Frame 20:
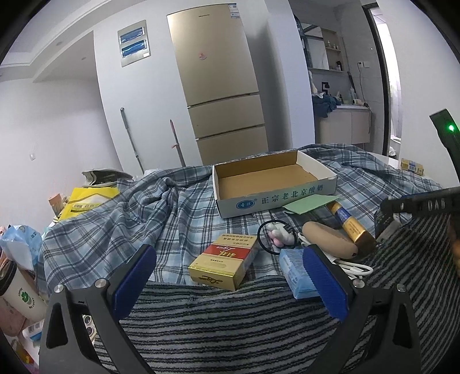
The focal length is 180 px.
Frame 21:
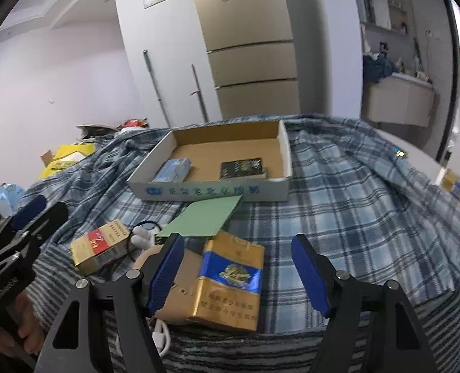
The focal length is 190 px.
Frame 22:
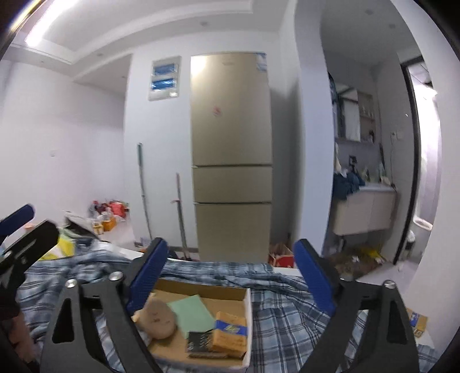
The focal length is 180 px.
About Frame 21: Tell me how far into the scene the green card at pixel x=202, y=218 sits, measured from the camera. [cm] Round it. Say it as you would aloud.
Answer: nineteen centimetres
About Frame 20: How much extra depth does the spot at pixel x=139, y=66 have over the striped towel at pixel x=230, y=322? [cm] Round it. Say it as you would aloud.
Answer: one hundred eleven centimetres
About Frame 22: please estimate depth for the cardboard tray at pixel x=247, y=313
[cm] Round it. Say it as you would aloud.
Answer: twenty-seven centimetres
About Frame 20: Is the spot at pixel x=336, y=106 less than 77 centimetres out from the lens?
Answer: nope
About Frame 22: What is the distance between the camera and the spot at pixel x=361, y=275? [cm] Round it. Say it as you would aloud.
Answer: one hundred sixteen centimetres
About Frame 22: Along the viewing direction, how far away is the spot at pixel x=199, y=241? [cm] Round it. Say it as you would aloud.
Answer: one hundred twenty-five centimetres
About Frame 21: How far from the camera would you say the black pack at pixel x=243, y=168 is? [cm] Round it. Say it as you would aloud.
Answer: twenty-seven centimetres
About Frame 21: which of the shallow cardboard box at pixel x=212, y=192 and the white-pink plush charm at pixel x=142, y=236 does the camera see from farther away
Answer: the shallow cardboard box
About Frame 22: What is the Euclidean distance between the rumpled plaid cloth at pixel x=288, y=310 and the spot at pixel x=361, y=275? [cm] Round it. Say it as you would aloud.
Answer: one hundred fifty-two centimetres
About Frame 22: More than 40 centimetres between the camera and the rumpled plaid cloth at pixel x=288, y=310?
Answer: nope
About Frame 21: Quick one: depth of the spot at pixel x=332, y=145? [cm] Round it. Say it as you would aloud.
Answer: thirty-one centimetres
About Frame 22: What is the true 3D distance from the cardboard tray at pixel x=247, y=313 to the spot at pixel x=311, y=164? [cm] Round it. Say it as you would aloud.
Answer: one hundred twelve centimetres
